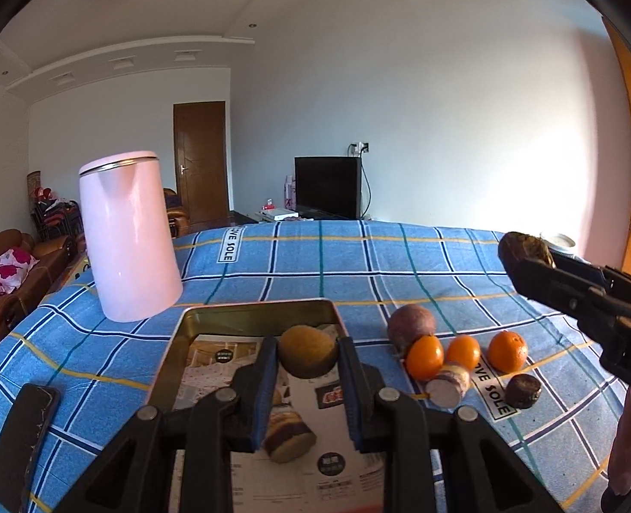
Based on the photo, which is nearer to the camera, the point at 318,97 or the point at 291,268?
the point at 291,268

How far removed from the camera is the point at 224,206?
4.300 m

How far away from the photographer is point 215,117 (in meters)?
3.704

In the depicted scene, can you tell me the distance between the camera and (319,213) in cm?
202.6

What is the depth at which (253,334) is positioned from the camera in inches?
10.25

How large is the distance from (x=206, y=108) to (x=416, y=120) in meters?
3.632

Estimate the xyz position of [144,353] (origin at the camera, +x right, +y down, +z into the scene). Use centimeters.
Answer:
(-18.2, 10.0, 22.2)

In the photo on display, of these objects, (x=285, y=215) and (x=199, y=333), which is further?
(x=285, y=215)

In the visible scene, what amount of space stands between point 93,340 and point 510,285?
2.136 ft

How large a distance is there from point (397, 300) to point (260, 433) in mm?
302

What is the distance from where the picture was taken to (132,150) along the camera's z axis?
9.879ft

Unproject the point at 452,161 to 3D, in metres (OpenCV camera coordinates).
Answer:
(0.745, -0.531, 1.235)

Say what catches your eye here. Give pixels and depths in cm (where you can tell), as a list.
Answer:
- open metal tin (193, 324): 24.2 cm
- reddish-purple round fruit (411, 324): 22.7 cm
- blue checked tablecloth (358, 260): 42.6 cm
- yellow-brown fruit (309, 356): 10.5 cm
- dark brown fruit (523, 390)
- dark phone (21, 439)

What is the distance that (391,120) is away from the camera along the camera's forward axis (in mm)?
1476

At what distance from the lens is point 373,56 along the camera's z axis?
1.400 meters

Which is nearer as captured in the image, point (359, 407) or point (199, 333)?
point (359, 407)

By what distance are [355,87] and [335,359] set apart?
201.4 centimetres

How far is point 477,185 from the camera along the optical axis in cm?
115.0
